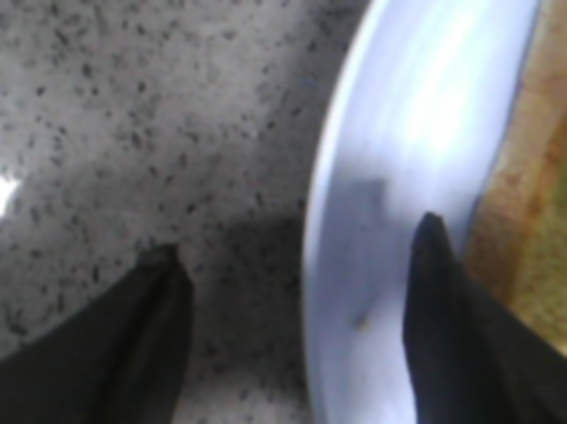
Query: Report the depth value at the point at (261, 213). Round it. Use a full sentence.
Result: The camera sees the point at (261, 213) at a depth of 0.14 m.
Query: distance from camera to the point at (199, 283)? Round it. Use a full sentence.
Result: The scene depth at the point at (199, 283) is 0.14 m.
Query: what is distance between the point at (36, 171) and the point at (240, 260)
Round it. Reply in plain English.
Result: Straight-line distance, the point at (36, 171) to the point at (240, 260): 0.05 m.
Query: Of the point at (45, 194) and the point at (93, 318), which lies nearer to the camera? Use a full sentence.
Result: Weighing the point at (45, 194) against the point at (93, 318) for camera distance, the nearer is the point at (93, 318).
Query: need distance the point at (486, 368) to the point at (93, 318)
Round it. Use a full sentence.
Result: The 3D distance between the point at (486, 368) and the point at (93, 318) comes to 0.05 m.
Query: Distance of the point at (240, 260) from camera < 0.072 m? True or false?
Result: false
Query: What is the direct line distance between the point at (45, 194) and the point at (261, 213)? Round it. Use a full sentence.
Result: The direct distance between the point at (45, 194) and the point at (261, 213) works out to 0.04 m.
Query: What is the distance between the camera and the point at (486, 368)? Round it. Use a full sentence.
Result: The depth of the point at (486, 368) is 0.09 m.
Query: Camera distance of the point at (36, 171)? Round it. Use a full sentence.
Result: In this image, the depth of the point at (36, 171) is roughly 0.13 m.
